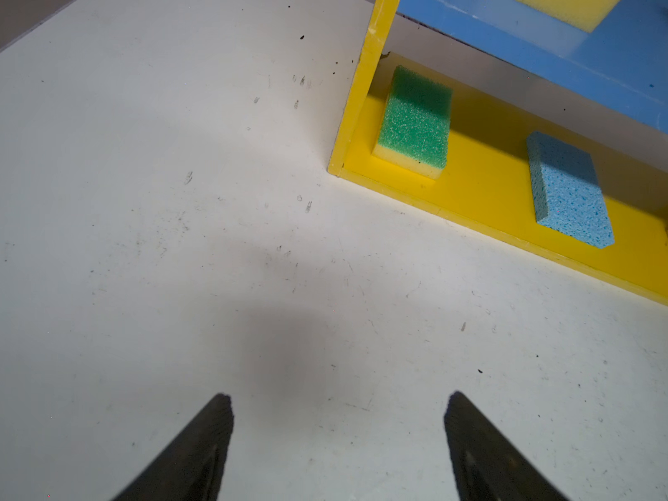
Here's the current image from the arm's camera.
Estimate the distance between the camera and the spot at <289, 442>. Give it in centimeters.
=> Approximately 17.2 centimeters
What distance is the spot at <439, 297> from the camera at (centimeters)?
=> Approximately 23.5 centimeters
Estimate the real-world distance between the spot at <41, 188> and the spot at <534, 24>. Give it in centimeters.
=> Approximately 33.1 centimeters
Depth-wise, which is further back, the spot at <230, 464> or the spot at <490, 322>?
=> The spot at <490, 322>
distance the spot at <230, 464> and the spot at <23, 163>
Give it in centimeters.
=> Approximately 24.3 centimeters
